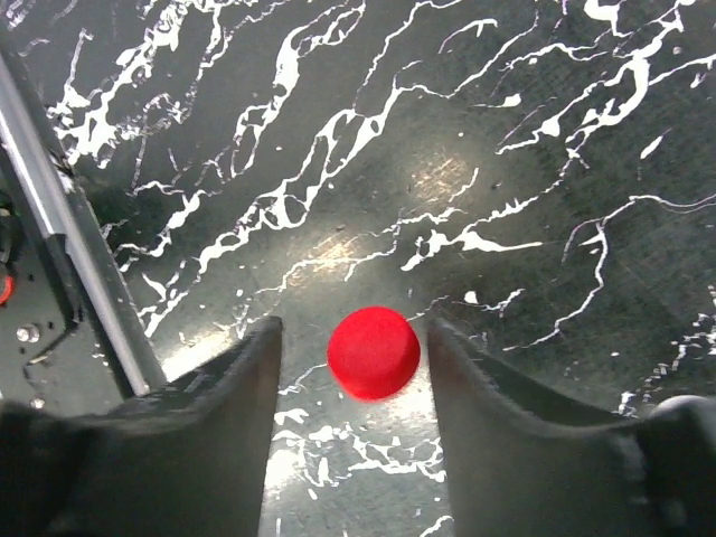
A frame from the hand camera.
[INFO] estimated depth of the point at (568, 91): 18.6 centimeters
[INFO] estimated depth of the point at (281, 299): 24.6 centimeters
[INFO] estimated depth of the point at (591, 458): 4.8 centimeters
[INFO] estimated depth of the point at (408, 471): 22.1 centimeters
